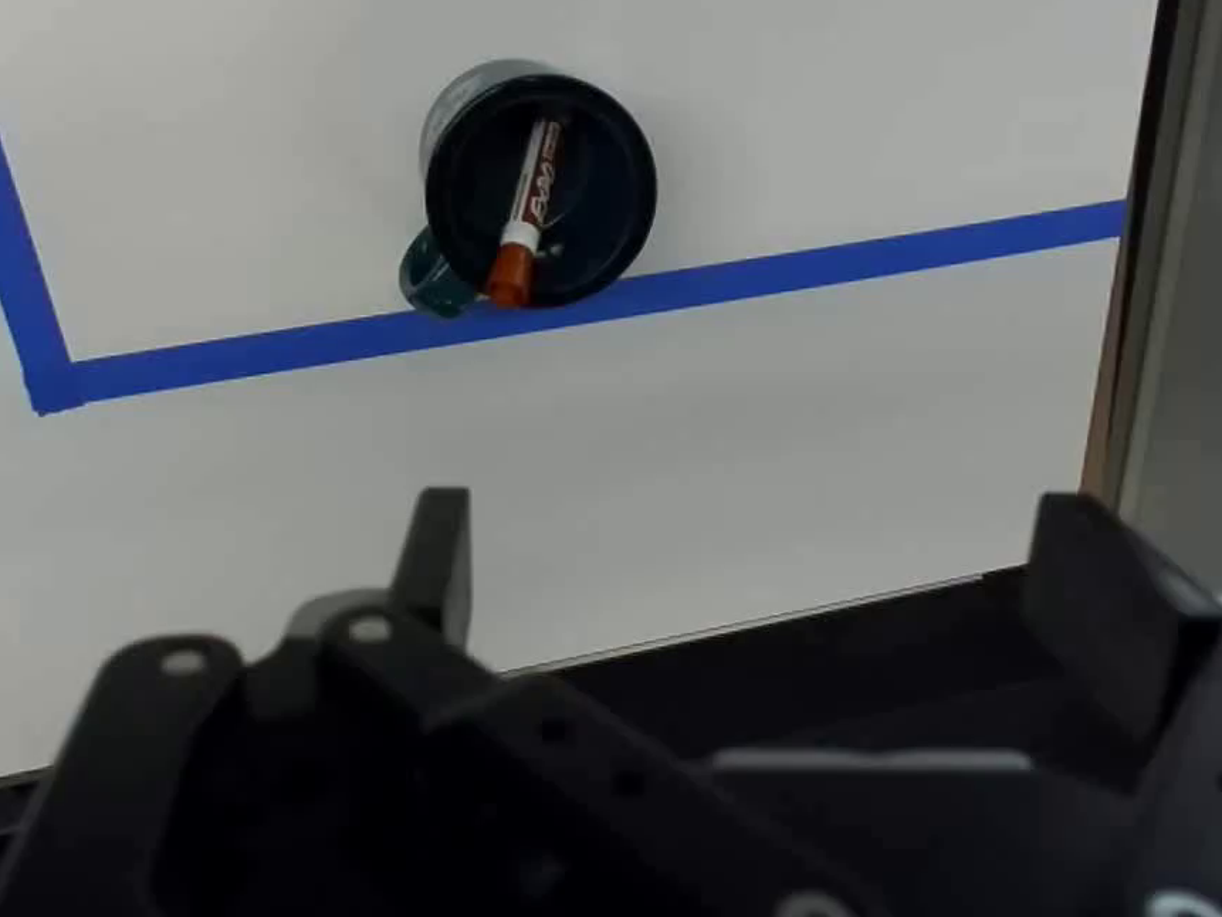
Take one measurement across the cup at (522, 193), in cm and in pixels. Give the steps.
Real span ≈ 10.4 cm
Endpoints: (422, 179), (652, 212)
Apparent span = sqrt((652 - 422)^2 + (212 - 179)^2) = 232 px
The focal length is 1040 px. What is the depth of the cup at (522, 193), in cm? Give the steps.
Distance = focal length * real span / apparent span = 1040 * 10.4 / 232 = 46.6 cm
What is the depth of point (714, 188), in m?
0.573
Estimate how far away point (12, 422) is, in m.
0.552
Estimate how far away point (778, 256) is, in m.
0.599
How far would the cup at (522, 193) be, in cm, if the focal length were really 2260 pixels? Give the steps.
Distance = focal length * real span / apparent span = 2260 * 10.4 / 232 = 101.3 cm
